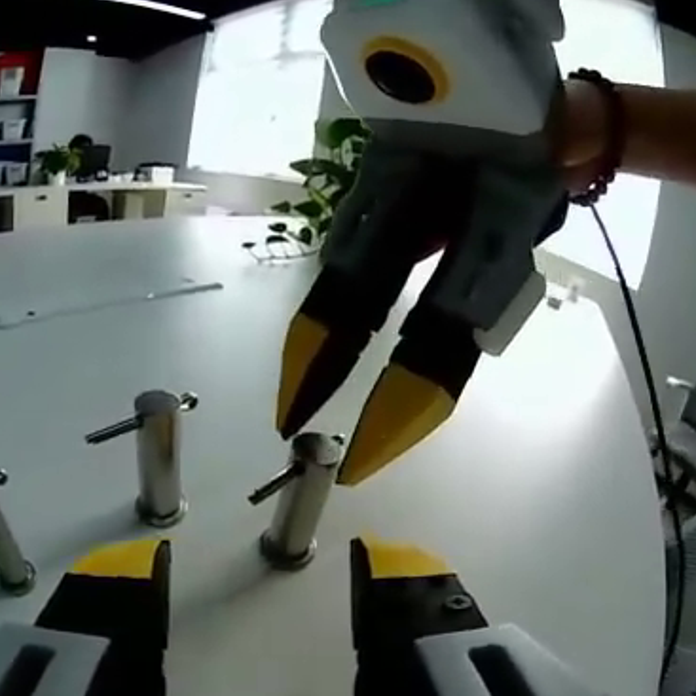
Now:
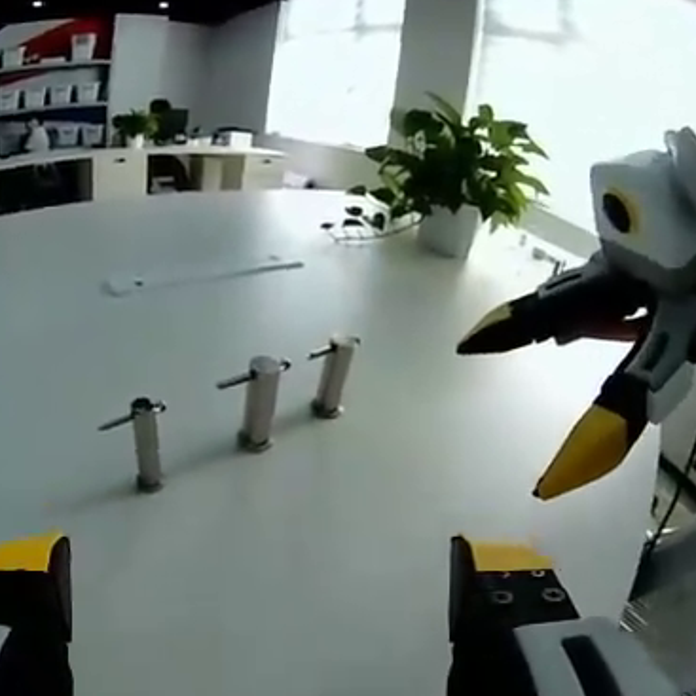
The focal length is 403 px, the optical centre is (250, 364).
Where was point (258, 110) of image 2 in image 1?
[181, 145]
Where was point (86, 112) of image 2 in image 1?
[10, 150]
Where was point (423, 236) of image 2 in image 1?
hidden
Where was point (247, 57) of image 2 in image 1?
[171, 92]
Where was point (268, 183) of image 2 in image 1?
[189, 213]
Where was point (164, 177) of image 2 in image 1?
[86, 216]
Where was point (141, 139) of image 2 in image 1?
[63, 176]
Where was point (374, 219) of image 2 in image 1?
[300, 234]
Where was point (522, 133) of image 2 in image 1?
hidden
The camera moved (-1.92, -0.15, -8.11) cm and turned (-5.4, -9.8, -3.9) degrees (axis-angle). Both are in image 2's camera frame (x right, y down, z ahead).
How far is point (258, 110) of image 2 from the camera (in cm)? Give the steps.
Same point in image 1: (181, 145)
Lens distortion: too large to triangulate
Depth by eye ≈ 384.9 cm
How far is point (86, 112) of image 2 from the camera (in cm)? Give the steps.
Same point in image 1: (10, 150)
Lens distortion: too large to triangulate
Depth by eye ≈ 393.3 cm
